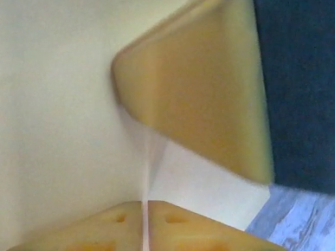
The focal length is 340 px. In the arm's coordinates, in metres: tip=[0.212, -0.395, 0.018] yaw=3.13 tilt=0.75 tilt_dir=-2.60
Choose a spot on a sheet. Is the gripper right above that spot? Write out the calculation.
Sheet: pixel (14, 14)
Spot straight below the gripper: (137, 216)
Offset right in the picture ≈ -0.033 m
Offset up in the picture ≈ 0.054 m
Picture right, in the arm's axes = (cos(yaw), sin(yaw)) = (cos(3.13), sin(3.13)) = (-1.000, 0.012)
Picture up, in the arm's axes = (-sin(yaw), cos(yaw)) = (-0.012, -1.000)
Move = offset right × picture right + offset up × picture up = -0.033 × (-1.000, 0.012) + 0.054 × (-0.012, -1.000) = (0.032, -0.054) m
New position = tip + move = (0.212, -0.395) + (0.032, -0.054) = (0.244, -0.449) m
Distance to move = √(0.032² + (-0.054)²) = 0.063 m
Lined up (within 0.02 m)? 0.063 ≥ 0.02, so no
